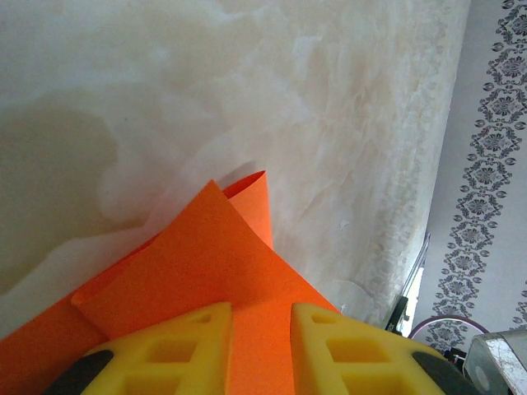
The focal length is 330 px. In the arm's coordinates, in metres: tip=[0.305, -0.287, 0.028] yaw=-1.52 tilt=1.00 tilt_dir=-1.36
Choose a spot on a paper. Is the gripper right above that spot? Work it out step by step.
Paper: pixel (206, 263)
Going straight down, the gripper lands at: (249, 313)
Gap right in the image ≈ -0.014 m
Gap up in the image ≈ 0.022 m
Image right, in the arm's axes = (cos(yaw), sin(yaw)) = (cos(-1.52), sin(-1.52)) = (0.051, -0.999)
Image up, in the arm's axes = (-sin(yaw), cos(yaw)) = (0.999, 0.051)
Move = gap right × image right + gap up × image up = -0.014 × (0.051, -0.999) + 0.022 × (0.999, 0.051) = (0.021, 0.015) m
New position = tip + move = (0.305, -0.287) + (0.021, 0.015) = (0.326, -0.272) m
Length of the move = √(0.021² + 0.015²) = 0.026 m
Lined up (within 0.02 m)? 0.026 ≥ 0.02, so no
